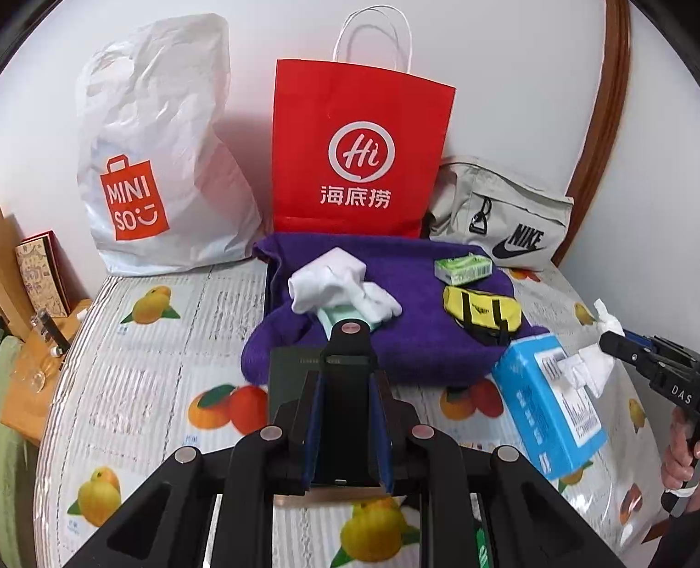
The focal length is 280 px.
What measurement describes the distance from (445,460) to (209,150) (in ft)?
1.05

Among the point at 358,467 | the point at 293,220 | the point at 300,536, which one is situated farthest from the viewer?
the point at 293,220

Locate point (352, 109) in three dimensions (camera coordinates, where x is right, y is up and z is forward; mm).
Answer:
(4, 214, 298)

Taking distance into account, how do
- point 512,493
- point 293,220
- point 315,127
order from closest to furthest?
point 512,493
point 315,127
point 293,220

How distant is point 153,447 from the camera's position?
17.3 cm

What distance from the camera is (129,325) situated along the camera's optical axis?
26.3 centimetres

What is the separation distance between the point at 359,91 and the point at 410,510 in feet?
1.43

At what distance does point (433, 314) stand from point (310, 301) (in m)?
0.17

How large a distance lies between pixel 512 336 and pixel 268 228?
1.249 feet

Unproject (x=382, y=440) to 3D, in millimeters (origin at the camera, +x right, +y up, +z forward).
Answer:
(10, -47, 75)

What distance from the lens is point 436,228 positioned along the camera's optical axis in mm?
477

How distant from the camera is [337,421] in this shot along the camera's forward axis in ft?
0.35

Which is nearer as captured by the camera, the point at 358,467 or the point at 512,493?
the point at 512,493

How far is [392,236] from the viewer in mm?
416

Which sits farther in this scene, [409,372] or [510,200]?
[510,200]

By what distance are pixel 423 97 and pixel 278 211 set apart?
254 millimetres

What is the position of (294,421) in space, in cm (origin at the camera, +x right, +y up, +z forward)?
(-1.7, -4.2, 7.8)

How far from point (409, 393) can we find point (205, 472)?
9.34 inches

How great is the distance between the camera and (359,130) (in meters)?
0.32

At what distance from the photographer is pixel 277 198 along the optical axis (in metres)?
0.37

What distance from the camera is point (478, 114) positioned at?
427mm

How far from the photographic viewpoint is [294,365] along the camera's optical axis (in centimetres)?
20.2

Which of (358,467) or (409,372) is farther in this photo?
(409,372)
